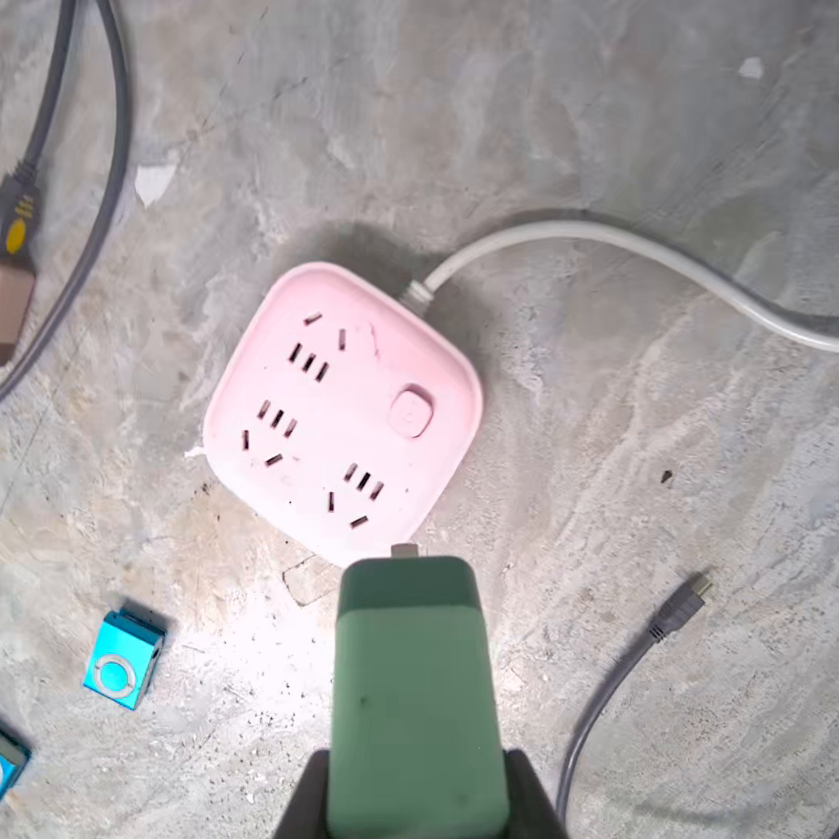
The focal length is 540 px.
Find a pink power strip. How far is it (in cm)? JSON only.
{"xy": [348, 402], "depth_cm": 21.7}
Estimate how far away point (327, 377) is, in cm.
21.6
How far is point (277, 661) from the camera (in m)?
0.270
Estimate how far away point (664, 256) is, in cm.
22.1
